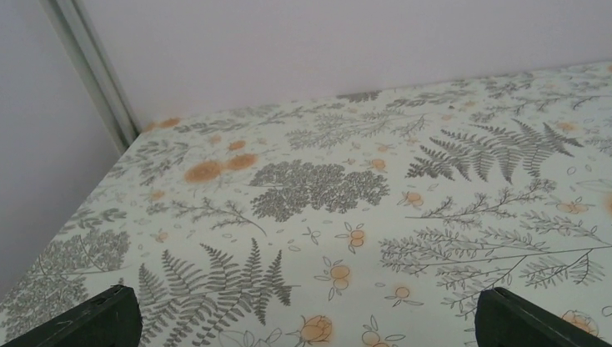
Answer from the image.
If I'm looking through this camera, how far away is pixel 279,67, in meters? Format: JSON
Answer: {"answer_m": 0.466}
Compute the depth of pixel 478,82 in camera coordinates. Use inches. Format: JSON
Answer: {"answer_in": 17.7}
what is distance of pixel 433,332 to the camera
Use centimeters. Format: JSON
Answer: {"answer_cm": 19.9}
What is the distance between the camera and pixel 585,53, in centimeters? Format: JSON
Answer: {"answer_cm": 44.4}
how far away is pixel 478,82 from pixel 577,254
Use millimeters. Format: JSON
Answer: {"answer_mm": 280}
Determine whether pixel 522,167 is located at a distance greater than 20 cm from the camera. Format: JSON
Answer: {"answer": true}
